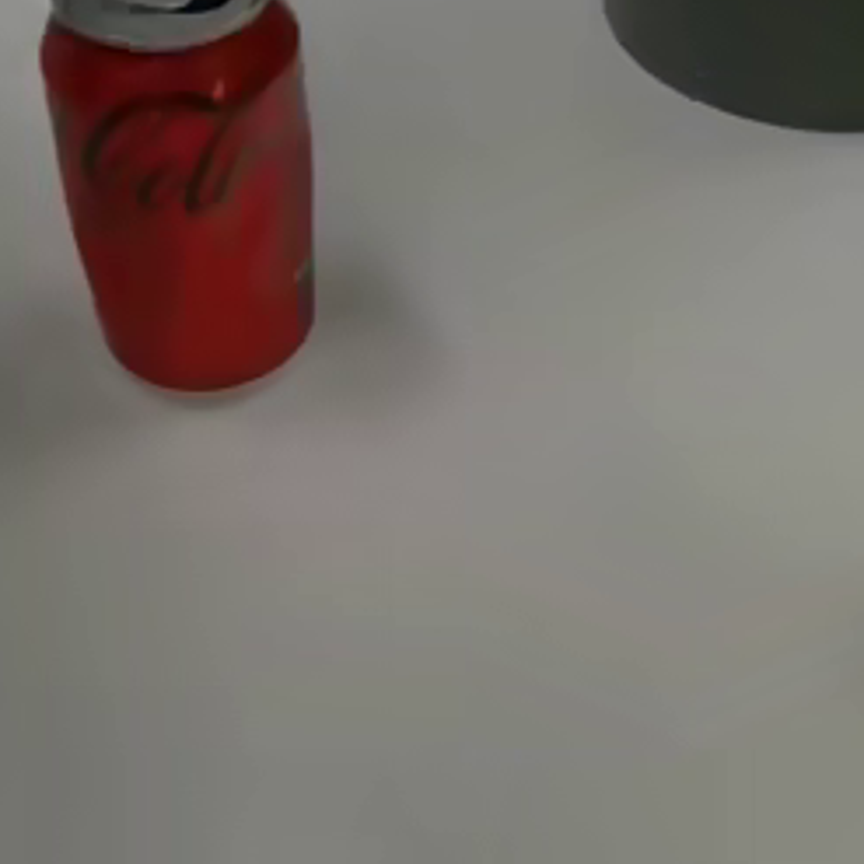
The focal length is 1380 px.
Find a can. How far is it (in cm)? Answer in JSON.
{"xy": [173, 85], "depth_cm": 33.1}
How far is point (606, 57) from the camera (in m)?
0.534
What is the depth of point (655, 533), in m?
0.393
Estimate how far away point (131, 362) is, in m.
0.416
